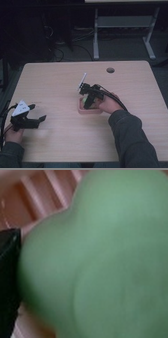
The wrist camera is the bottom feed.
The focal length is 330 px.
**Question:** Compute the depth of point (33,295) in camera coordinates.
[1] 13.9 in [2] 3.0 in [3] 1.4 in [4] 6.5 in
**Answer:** 2

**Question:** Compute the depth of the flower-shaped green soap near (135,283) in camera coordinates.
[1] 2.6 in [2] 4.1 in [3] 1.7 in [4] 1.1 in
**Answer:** 1

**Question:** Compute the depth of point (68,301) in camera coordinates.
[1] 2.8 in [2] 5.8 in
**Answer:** 1

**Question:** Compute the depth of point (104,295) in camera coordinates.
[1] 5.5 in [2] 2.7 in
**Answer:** 2

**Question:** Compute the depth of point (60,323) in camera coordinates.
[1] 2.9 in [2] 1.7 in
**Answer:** 1

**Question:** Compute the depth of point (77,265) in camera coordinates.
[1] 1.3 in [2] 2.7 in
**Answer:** 2

